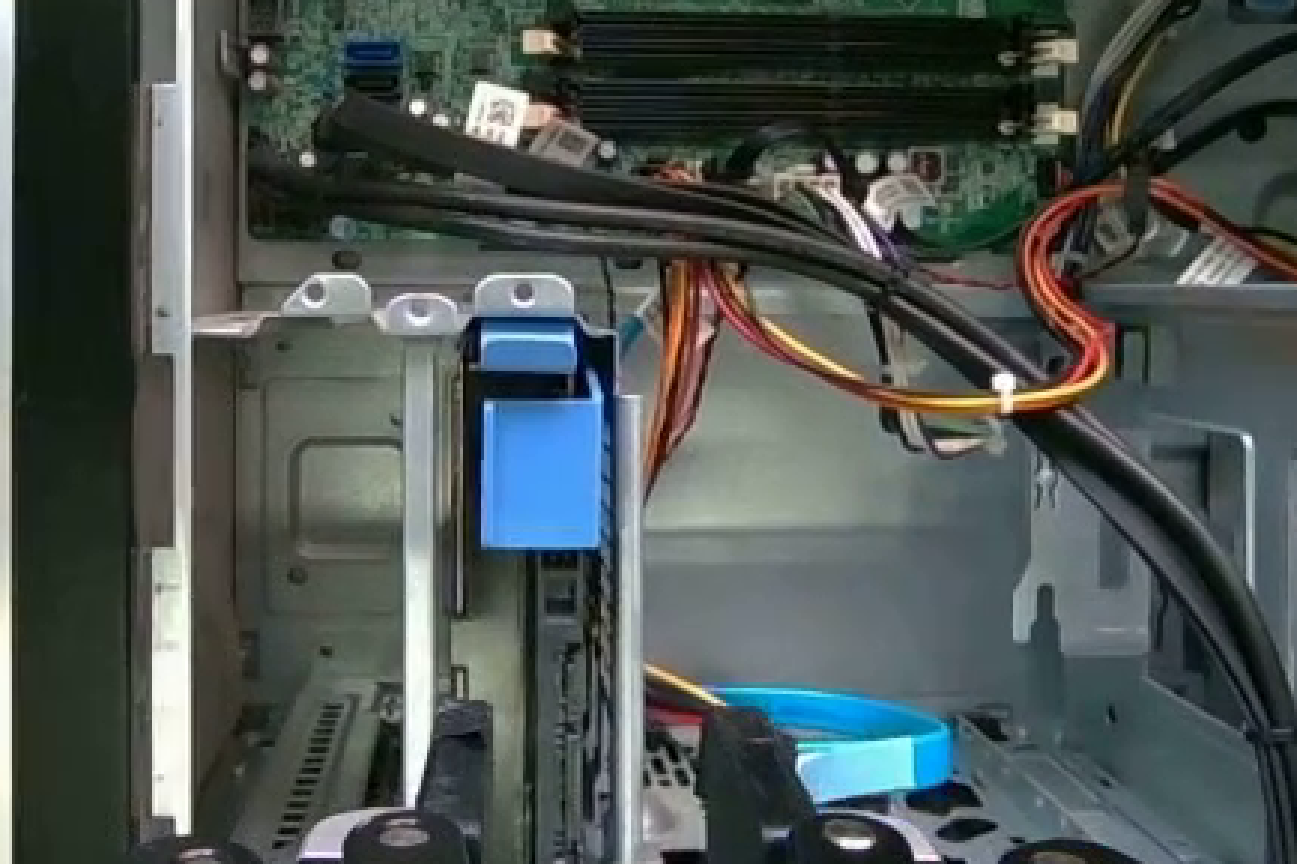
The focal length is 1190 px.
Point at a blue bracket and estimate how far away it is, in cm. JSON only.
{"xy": [545, 446], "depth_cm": 20.4}
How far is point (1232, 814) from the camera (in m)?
0.276
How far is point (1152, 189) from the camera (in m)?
0.313
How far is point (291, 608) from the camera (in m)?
0.353
